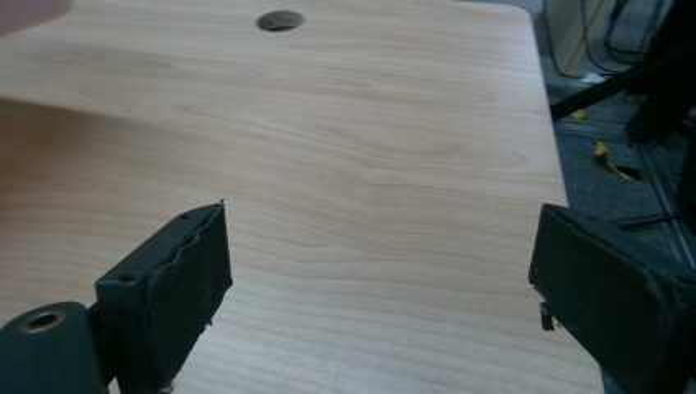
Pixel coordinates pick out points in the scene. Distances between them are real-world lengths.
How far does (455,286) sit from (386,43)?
0.250m

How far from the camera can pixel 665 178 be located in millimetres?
1037

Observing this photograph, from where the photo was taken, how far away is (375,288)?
18.1cm

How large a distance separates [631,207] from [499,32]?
2.985 feet

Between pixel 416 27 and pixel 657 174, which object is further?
pixel 657 174

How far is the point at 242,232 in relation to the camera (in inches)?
8.06

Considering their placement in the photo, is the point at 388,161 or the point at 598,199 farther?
the point at 598,199

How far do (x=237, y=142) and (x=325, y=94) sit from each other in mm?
83

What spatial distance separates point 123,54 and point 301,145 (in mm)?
227

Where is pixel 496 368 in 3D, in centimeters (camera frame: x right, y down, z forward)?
(6.5, 7.5, 15.6)

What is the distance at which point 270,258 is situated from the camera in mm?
193

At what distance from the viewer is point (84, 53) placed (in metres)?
0.345

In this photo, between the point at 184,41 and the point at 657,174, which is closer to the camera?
the point at 184,41

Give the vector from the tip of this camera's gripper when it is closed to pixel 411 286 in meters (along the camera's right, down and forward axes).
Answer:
(0.024, 0.039, 0.069)

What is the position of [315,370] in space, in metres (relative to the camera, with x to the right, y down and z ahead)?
(-0.014, 0.076, 0.156)

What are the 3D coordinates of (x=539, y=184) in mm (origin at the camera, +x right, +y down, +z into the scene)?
(120, -7, 223)

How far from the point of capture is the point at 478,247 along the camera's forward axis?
0.640ft

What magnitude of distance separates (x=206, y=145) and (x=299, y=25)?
0.190m

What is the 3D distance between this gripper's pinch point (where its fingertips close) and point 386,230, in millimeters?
93

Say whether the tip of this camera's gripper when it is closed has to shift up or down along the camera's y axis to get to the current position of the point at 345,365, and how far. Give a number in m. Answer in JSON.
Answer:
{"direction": "down", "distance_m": 0.068}

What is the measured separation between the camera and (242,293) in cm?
18.0

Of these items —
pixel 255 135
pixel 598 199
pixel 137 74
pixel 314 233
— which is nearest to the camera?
pixel 314 233

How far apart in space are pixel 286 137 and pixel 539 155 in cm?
17.5

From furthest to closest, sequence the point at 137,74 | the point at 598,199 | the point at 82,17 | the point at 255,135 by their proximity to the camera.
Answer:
the point at 598,199, the point at 82,17, the point at 137,74, the point at 255,135

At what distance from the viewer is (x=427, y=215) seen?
0.209 metres

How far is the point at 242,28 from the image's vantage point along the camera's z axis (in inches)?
14.54

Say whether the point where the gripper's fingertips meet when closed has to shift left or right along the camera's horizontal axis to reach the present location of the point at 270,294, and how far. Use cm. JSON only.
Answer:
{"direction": "left", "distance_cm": 4.8}
